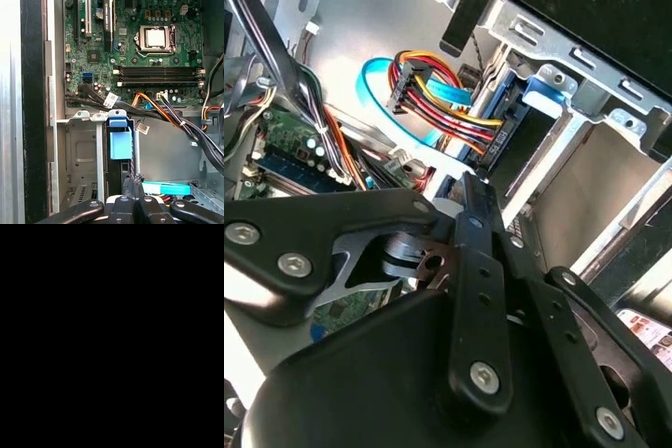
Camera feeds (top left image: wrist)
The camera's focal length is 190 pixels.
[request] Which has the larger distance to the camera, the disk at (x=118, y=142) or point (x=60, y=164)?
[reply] Point (x=60, y=164).
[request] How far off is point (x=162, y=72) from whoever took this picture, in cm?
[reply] 31.4 cm.
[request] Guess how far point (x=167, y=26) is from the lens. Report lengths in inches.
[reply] 12.7 in.
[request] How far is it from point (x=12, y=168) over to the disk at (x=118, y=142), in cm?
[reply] 24.2 cm.
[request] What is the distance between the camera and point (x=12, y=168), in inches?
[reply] 12.8 in.
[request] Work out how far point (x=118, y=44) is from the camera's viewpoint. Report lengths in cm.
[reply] 31.7 cm.
